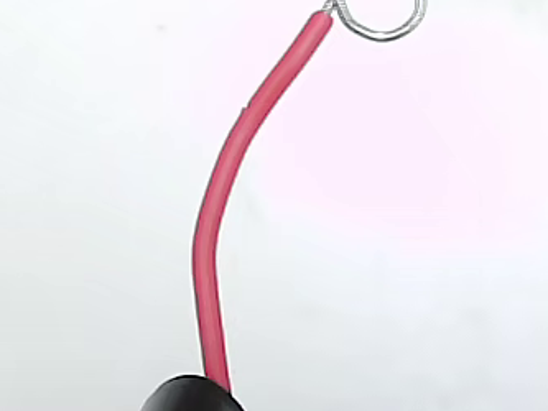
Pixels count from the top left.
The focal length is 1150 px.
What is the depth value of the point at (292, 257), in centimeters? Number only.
24.4

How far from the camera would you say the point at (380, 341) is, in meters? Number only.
0.237

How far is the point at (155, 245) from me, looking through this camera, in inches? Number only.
9.6

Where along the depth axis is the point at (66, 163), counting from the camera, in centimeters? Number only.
25.2

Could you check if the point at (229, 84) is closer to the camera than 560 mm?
yes

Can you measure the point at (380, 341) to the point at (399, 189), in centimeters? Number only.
3.5

